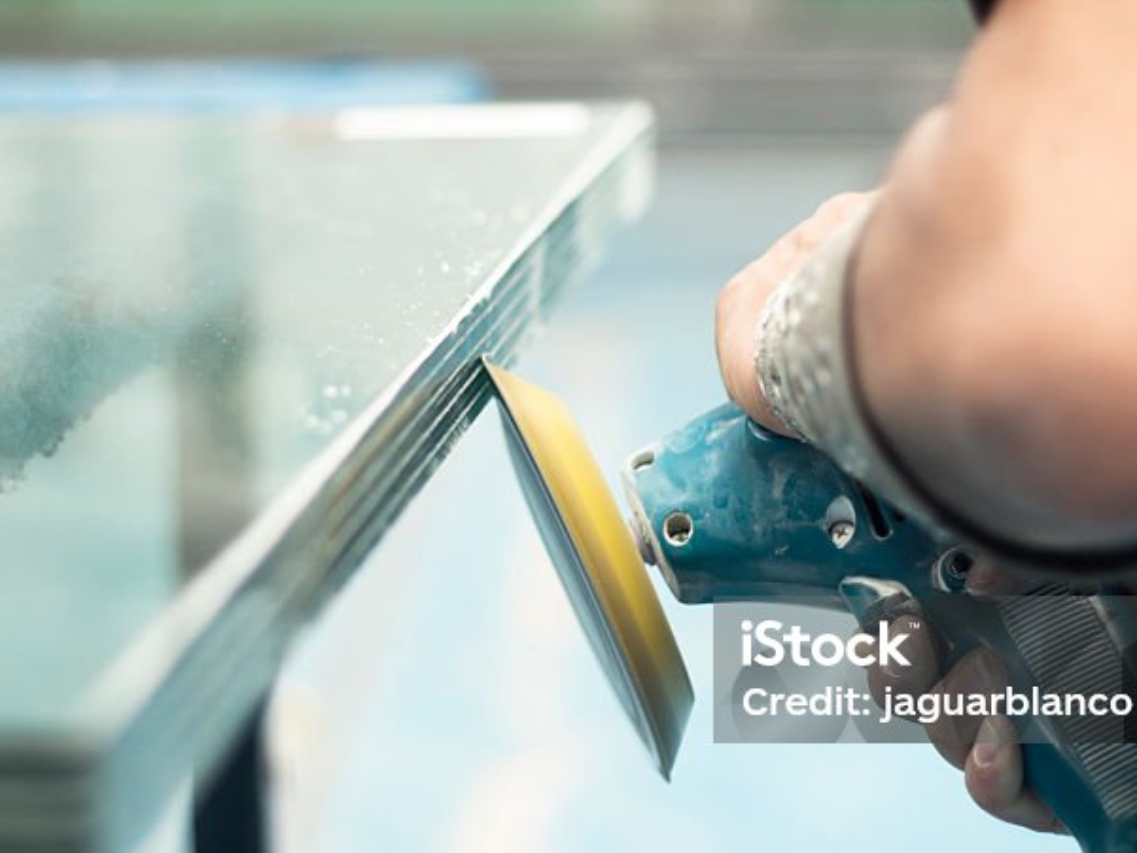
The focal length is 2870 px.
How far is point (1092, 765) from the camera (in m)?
1.05
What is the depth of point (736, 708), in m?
1.07
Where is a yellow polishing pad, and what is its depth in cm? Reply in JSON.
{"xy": [596, 560], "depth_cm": 100.1}
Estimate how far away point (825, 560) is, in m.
1.04
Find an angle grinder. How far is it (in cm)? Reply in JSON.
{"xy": [856, 564], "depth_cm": 104.0}
